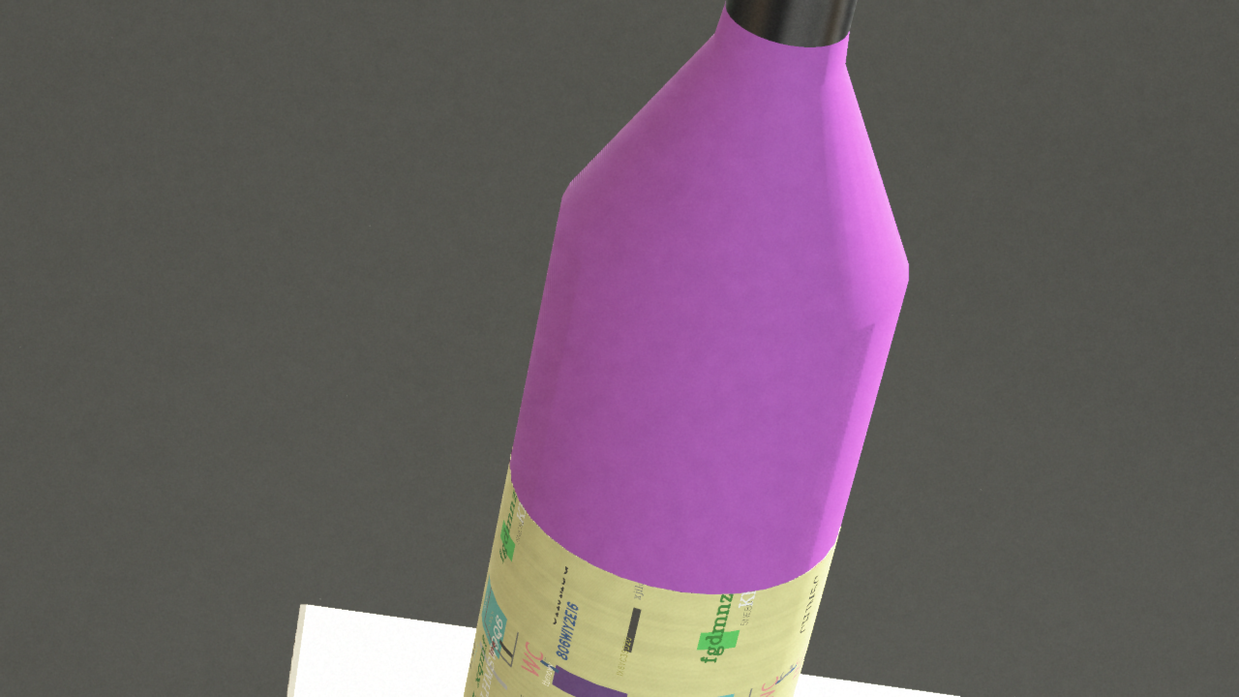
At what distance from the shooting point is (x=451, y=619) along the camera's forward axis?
2.24 m

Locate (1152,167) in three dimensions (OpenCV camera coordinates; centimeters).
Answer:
(52.9, -17.9, 302.2)

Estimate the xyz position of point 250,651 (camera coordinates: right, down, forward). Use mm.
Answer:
(-264, 216, 2173)

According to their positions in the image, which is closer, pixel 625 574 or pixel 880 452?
pixel 625 574

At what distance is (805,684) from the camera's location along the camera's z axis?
3.230 ft

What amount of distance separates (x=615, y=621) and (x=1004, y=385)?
6.253 ft

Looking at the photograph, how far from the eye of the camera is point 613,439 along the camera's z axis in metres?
0.74

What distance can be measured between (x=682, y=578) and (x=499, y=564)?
61 mm

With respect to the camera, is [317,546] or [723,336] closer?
[723,336]

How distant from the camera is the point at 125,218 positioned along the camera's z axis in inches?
102.81

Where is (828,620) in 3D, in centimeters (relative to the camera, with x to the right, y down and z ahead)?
(15.9, 20.7, 232.4)

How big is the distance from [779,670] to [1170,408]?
75.60 inches

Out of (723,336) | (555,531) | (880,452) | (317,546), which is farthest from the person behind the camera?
(880,452)

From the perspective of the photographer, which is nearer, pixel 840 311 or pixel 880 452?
pixel 840 311

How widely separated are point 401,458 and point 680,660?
163.7 centimetres

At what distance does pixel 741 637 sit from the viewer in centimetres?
77.2

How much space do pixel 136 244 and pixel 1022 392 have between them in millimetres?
771

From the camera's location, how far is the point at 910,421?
2.57 metres

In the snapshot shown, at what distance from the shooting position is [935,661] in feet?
7.56

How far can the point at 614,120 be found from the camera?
9.535 feet

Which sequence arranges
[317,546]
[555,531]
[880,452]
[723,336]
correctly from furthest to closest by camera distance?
1. [880,452]
2. [317,546]
3. [555,531]
4. [723,336]

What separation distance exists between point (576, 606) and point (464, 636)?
210mm

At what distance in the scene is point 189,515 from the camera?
2289mm
